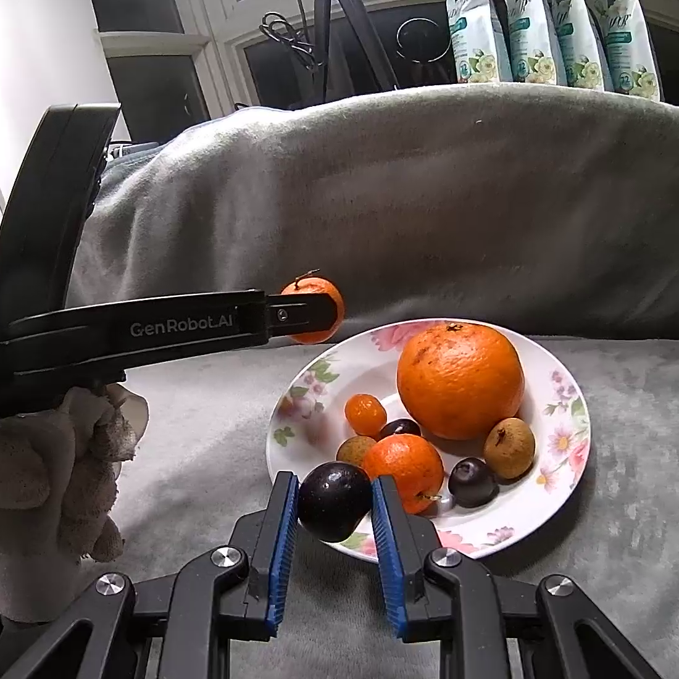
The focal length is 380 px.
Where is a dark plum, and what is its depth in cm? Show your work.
Pixel: (336, 493)
Opposite edges: (309, 531), (357, 467)
Span in pixels = √((357 − 309)² + (531 − 467)²) = 80 px
Physical span ≈ 2.6 cm
Depth = focal length × physical span ÷ span in pixels = 380 × 2.6 ÷ 80 = 12.3 cm
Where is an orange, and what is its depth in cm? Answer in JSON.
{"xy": [459, 373], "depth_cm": 17.8}
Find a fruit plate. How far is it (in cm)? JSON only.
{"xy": [308, 426], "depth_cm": 22.6}
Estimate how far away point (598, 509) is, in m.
0.152
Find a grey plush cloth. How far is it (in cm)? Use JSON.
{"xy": [531, 208], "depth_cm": 21.3}
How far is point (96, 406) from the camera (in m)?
0.122
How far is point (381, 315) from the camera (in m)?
0.315
